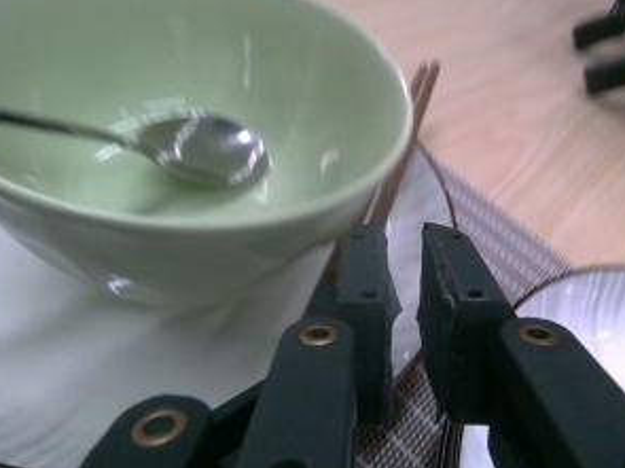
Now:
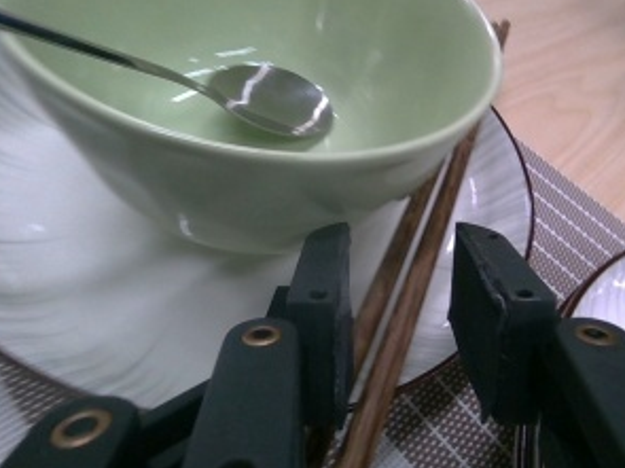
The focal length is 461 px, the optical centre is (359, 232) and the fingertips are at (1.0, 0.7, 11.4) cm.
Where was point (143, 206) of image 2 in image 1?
[69, 270]
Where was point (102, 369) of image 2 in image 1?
[19, 435]
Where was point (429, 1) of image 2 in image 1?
[350, 53]
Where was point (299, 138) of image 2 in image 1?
[235, 187]
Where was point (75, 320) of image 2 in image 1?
out of view
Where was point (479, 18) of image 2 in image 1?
[394, 68]
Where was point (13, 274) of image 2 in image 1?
out of view
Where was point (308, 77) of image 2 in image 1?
[241, 122]
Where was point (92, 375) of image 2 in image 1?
[6, 443]
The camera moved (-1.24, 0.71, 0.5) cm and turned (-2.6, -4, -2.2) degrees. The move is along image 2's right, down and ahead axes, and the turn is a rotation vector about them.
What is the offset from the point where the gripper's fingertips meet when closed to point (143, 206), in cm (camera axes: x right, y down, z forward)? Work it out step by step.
Same point in image 1: (69, 270)
Lens distortion: small
Without the rotation = (69, 270) rotated by (2.6, 4, 2.2) degrees = (112, 238)
Disparity in y = 238 - 206 = 32 px
Pixels from centre = 238 - 232 = 6 px
Depth = (focal length * move down - pixels from centre * move ahead) / disparity = (461 * 0.71 - 6 * 0.5) / 32 = (327.31 - 3) / 32 = 324.31 / 32 = 10.1 cm
Right of the camera = (x - centre x) * depth / focal length = (143 - 359) * 10.1 / 461 = -4.7 cm
Down from the camera = (y - centre y) * depth / focal length = (206 - 232) * 10.1 / 461 = -0.6 cm
From the fingertips = (right, down, depth) - fingertips = (-4.7, -0.6, 10.1) - (1.0, 0.7, 11.4) = (-5.7, -1.3, -1.3) cm
Would closing now pinch that exact spot? no
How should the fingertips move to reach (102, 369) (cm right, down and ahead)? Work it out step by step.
Same point in image 1: (19, 435)
Lens distortion: small
Without the rotation = (19, 435) rotated by (2.6, 4, 2.2) degrees = (65, 390)
Disparity in x = 65 - 102 = -37 px
Pixels from centre = 65 - 359 = -294 px
Depth = (focal length * move right - pixels from centre * move ahead) / disparity = (461 * (-1.24) - (-294) * 0.5) / (-37) = (-571.64 - (-147)) / (-37) = -424.64 / (-37) = 11.5 cm
Right of the camera = (x - centre x) * depth / focal length = (102 - 359) * 11.5 / 461 = -6.4 cm
Down from the camera = (y - centre y) * depth / focal length = (369 - 232) * 11.5 / 461 = 3.4 cm
From the fingertips = (right, down, depth) - fingertips = (-6.4, 3.4, 11.5) - (1.0, 0.7, 11.4) = (-7.4, 2.7, 0.1) cm
Would closing now pinch that exact spot? no
